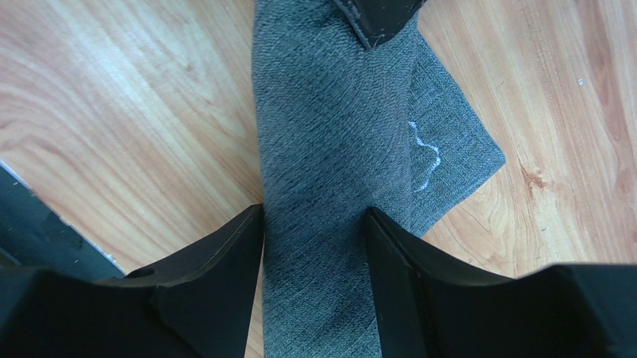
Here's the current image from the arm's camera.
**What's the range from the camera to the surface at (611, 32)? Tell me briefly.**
174 mm.

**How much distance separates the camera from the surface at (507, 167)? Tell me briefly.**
Looks like 182 mm.

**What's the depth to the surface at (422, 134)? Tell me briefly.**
It's about 158 mm away.

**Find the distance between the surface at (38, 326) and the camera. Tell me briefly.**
Approximately 36 mm.

